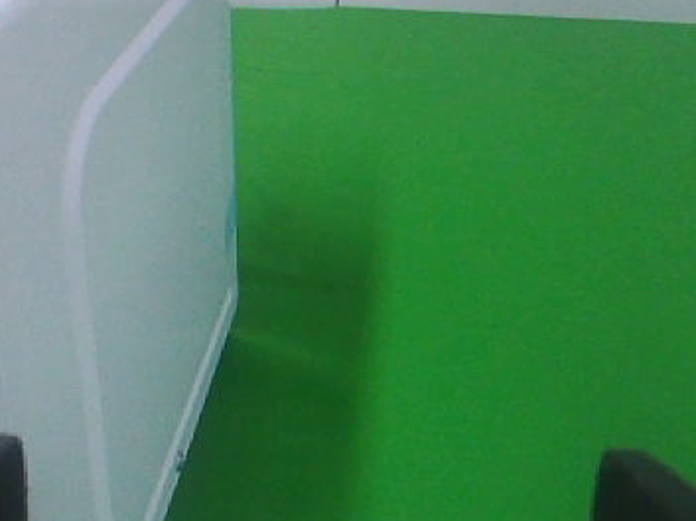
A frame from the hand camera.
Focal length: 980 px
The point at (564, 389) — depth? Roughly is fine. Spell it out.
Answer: nineteen inches
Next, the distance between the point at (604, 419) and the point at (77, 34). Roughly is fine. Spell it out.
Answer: twelve inches
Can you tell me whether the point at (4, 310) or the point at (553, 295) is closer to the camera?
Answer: the point at (4, 310)
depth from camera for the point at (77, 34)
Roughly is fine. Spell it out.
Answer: ten inches
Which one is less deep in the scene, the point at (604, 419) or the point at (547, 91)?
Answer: the point at (604, 419)
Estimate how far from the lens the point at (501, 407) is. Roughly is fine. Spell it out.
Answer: eighteen inches
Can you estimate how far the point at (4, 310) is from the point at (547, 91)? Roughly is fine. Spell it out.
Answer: twenty-four inches
